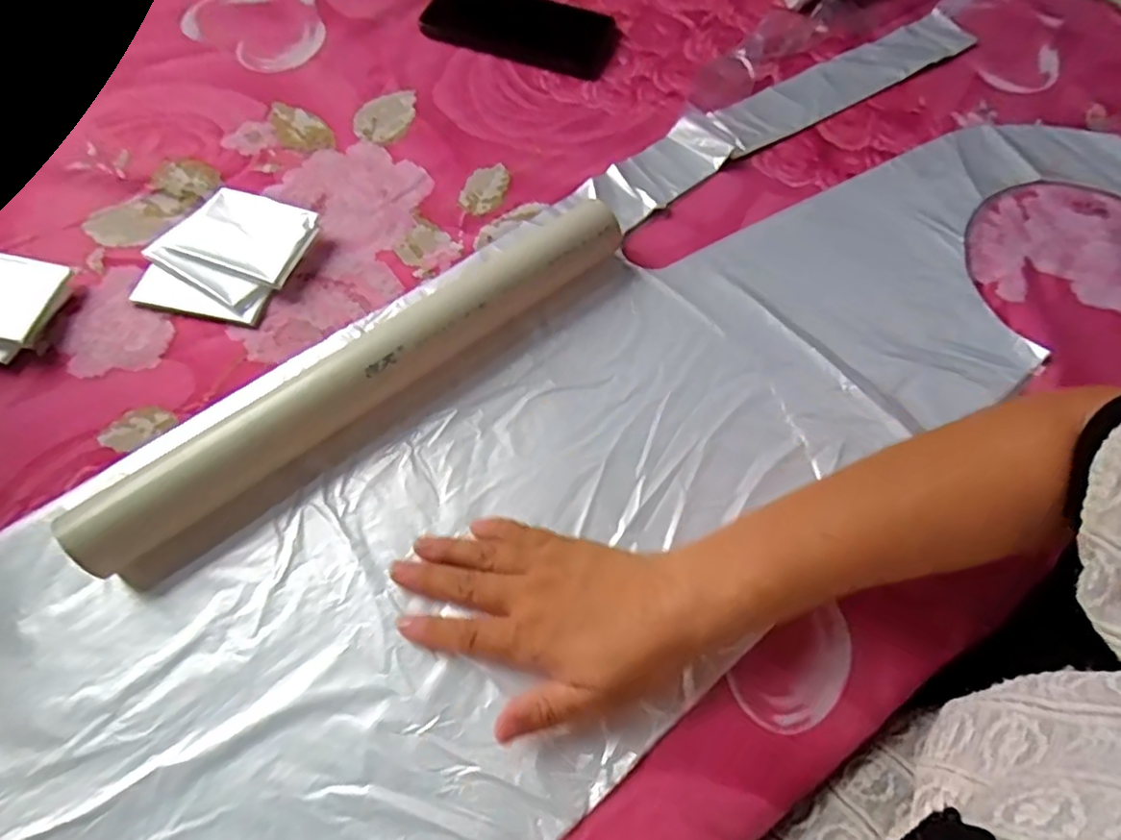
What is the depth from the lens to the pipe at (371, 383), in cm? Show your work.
Edges: (71, 558), (614, 215)
Actual size parallel to the image plane ≈ 38.0 cm
Apparent size = sqrt((614 - 71)^2 + (558 - 215)^2) = 642 px
Focal length ≈ 620 px
Depth = focal length * actual size / apparent size = 620 * 38.0 / 642 = 36.7 cm
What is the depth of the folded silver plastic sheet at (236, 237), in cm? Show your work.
Edges: (153, 245), (317, 214)
Actual size parallel to the image plane ≈ 11.5 cm
Apparent size = sqrt((317 - 153)^2 + (245 - 214)^2) = 167 px
Depth = focal length * actual size / apparent size = 620 * 11.5 / 167 = 42.7 cm
